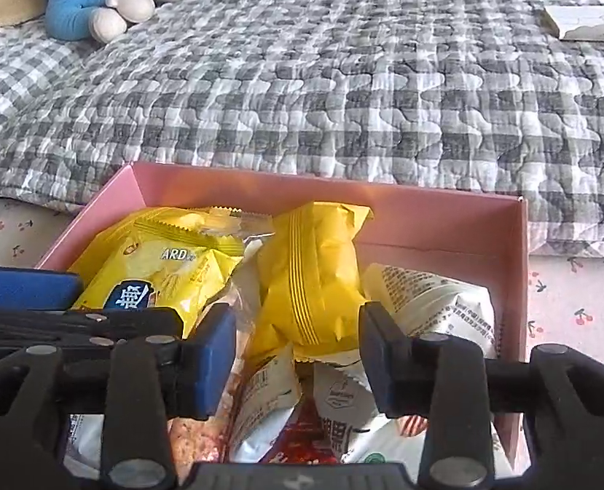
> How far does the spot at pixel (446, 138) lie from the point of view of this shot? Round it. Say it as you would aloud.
twelve inches
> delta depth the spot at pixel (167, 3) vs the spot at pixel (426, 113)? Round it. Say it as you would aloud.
thirteen inches
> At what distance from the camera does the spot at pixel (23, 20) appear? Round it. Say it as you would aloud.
twenty-seven inches
